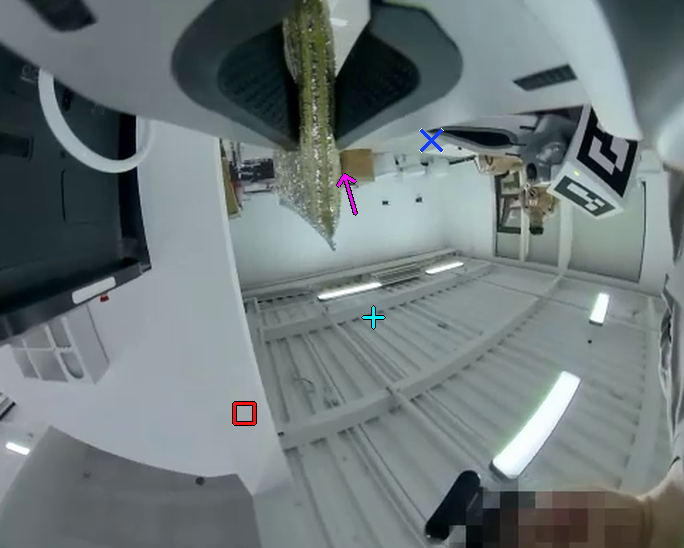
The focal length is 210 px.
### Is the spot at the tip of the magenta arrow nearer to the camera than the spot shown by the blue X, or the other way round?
The spot shown by the blue X

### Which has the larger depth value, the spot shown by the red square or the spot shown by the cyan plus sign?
The spot shown by the cyan plus sign

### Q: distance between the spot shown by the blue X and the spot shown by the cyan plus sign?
8.8ft

